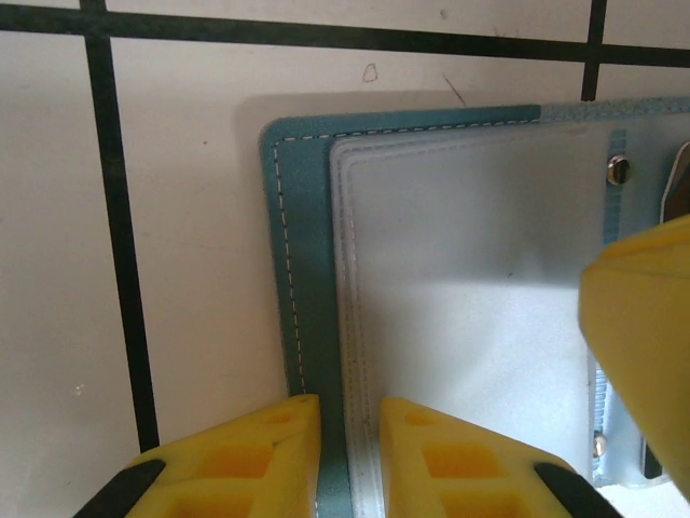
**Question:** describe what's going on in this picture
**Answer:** a flat teal-blue holder with clear plastic sleeves and metal studs is lying on a white tiled surface with dark grout lines. yellow gripper fingers reach in from the bottom and right, close to the holder.

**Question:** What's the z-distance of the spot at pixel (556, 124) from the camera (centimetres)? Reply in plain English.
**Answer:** The z-distance from the camera to the spot at pixel (556, 124) is 9.1cm.

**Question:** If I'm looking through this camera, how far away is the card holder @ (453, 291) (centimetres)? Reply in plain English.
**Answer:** The camera is separated from the card holder @ (453, 291) by 9.3cm.

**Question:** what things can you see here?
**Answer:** a teal-blue holder with clear plastic sleeves, yellow gripper fingers and white tiles with dark lines.

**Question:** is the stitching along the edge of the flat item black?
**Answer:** no, it's whitish

